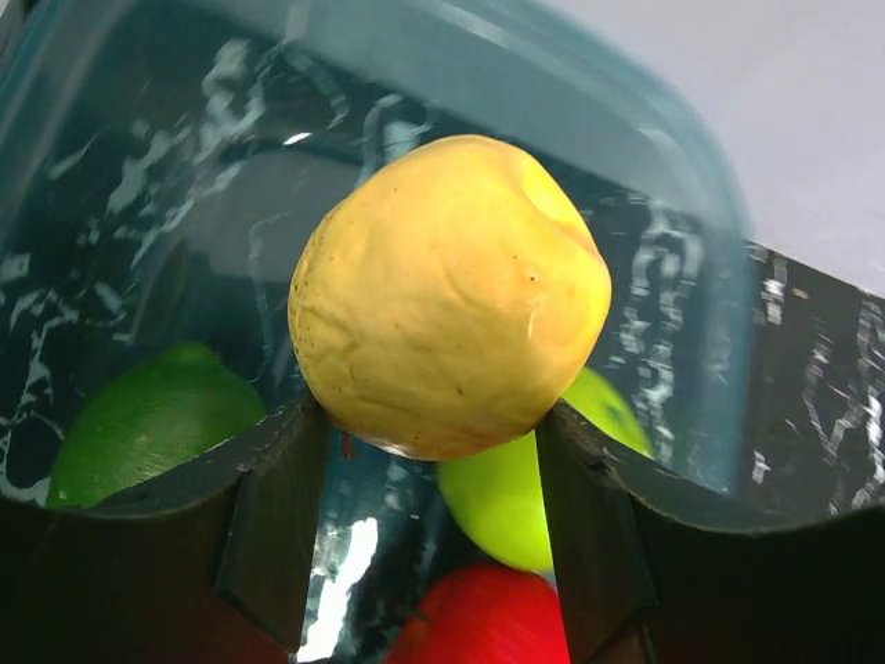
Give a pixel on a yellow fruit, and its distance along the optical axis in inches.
(450, 291), 4.0 inches
